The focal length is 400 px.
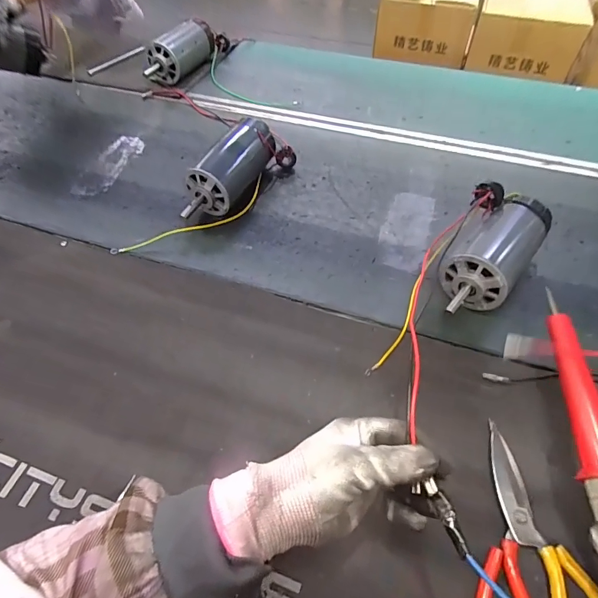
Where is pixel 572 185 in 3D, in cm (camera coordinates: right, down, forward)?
(45.0, -18.7, 65.0)

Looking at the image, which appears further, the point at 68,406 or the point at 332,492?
the point at 68,406

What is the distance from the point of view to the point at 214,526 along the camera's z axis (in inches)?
9.68

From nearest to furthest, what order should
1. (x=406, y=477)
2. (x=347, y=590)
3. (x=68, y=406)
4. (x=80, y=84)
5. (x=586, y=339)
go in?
(x=406, y=477) → (x=347, y=590) → (x=68, y=406) → (x=586, y=339) → (x=80, y=84)

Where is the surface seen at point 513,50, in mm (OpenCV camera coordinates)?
(562, -650, 1033)

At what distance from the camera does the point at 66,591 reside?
22.1 centimetres

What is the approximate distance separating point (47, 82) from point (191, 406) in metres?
0.787

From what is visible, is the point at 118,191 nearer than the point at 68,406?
No

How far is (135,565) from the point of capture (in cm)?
22.5

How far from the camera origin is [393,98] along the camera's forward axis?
0.808 m

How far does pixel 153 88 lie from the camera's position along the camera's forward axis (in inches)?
33.36

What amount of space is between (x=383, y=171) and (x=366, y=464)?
0.546 meters

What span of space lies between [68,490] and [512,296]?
1.807 feet

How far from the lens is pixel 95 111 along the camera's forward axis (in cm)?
82.0

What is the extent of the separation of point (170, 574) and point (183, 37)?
94.0 centimetres

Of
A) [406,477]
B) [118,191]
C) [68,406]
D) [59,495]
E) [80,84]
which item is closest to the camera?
[406,477]

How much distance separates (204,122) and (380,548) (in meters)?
0.755

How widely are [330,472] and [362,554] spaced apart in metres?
0.153

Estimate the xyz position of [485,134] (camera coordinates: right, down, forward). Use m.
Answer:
(0.350, -0.308, 0.740)

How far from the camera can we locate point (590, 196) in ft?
2.086

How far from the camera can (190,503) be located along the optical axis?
258 millimetres

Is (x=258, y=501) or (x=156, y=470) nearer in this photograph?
(x=258, y=501)

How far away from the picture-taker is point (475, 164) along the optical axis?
0.682m
